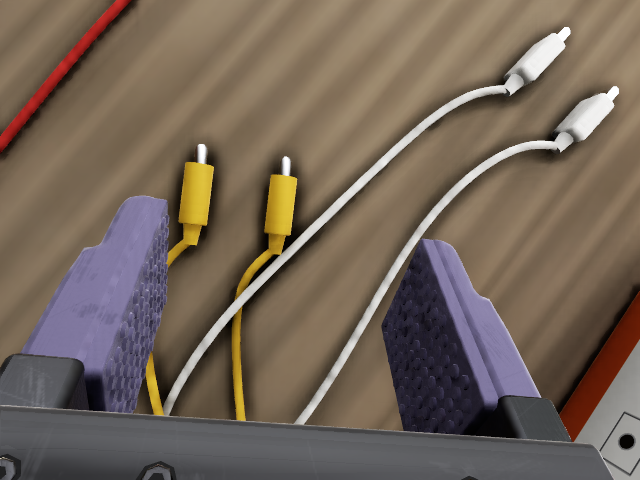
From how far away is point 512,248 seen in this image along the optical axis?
0.24 metres

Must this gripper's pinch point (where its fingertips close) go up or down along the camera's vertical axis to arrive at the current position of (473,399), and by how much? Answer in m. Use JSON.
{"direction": "down", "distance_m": 0.023}

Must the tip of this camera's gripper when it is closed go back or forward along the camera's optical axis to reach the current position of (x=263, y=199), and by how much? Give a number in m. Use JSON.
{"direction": "forward", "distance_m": 0.082}

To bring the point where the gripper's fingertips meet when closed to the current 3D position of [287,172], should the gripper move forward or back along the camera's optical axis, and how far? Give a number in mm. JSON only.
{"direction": "forward", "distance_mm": 75}

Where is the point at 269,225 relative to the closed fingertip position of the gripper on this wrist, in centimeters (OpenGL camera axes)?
(-1.4, 1.6, -7.3)

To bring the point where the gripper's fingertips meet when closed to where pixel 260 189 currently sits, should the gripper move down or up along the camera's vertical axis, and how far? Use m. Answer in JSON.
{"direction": "up", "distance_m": 0.033}

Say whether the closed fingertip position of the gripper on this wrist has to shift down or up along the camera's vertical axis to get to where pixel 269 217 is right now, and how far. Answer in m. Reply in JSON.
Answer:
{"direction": "up", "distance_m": 0.019}

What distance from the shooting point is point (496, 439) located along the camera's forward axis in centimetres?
7.1

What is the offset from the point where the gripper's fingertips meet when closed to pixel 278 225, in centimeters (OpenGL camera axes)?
(-1.0, 1.5, -7.1)

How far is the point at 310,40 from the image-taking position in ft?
0.71

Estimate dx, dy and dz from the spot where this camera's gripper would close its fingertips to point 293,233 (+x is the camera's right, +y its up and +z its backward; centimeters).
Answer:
(-0.4, 1.2, -8.5)

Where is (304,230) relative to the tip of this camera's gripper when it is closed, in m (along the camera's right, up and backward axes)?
(0.002, 0.014, -0.086)

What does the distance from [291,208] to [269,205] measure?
0.033ft

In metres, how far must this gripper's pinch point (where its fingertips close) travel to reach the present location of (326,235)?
0.09

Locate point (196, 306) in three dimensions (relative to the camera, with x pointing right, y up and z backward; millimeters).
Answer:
(-58, -31, -208)

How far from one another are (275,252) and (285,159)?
43mm

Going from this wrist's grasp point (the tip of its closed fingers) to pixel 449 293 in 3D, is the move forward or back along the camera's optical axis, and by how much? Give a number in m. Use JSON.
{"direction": "back", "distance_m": 0.022}

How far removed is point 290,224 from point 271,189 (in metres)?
0.02

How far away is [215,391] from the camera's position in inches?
8.29

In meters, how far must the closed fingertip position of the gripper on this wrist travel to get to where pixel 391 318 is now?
0.04
